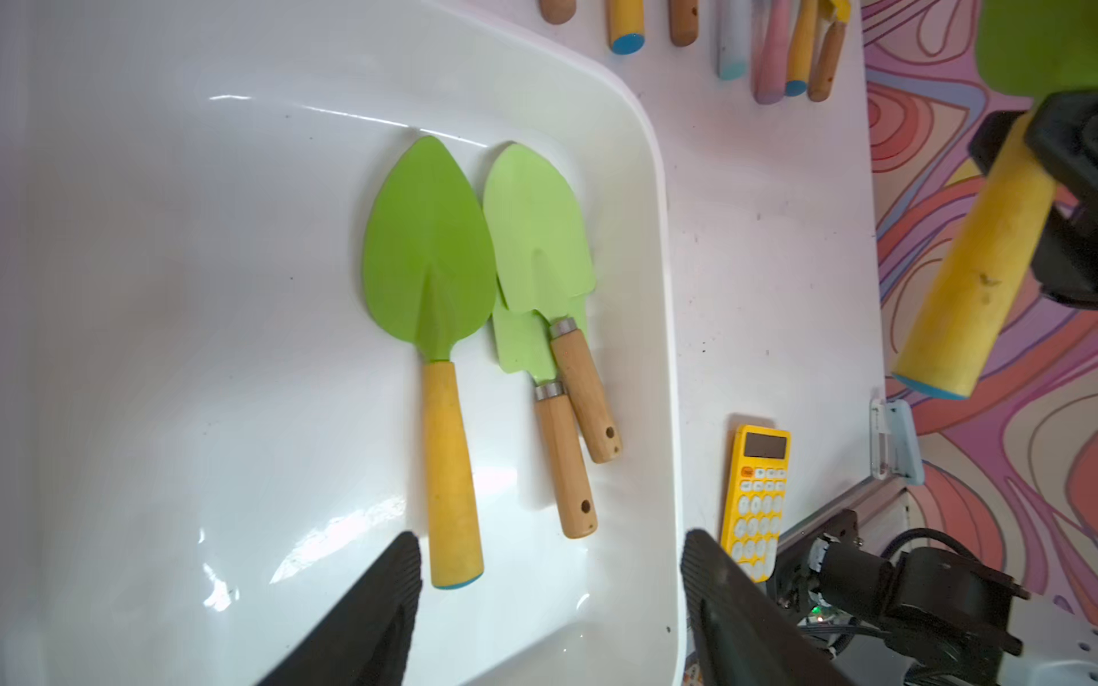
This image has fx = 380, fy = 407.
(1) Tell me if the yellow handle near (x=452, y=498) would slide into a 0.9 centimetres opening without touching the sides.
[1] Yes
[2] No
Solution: 2
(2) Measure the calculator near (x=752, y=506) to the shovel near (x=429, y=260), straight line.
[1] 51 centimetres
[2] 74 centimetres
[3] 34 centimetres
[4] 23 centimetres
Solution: 3
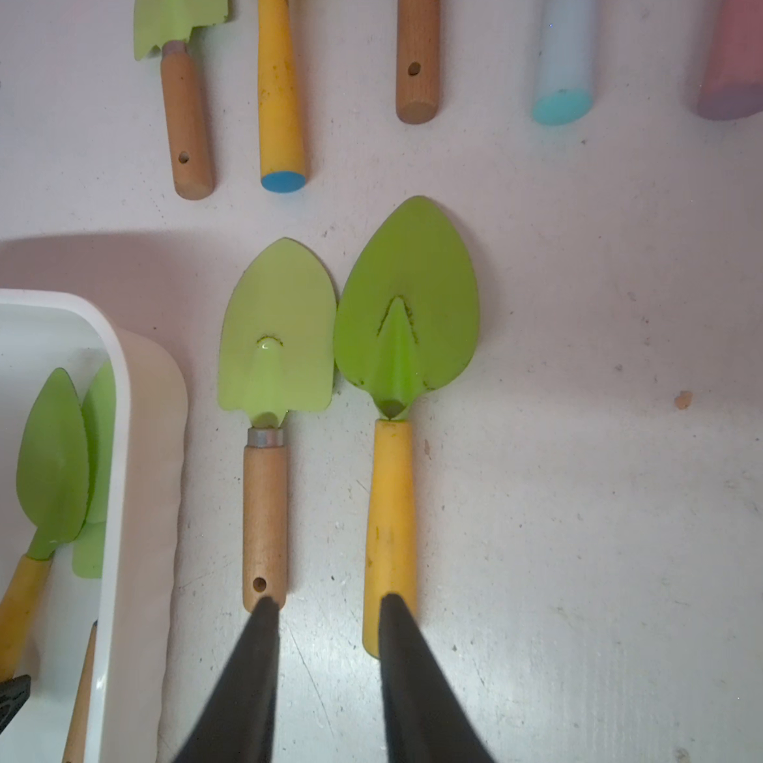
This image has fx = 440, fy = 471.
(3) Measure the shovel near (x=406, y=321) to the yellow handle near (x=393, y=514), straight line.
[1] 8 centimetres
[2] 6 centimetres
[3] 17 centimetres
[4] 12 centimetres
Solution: 1
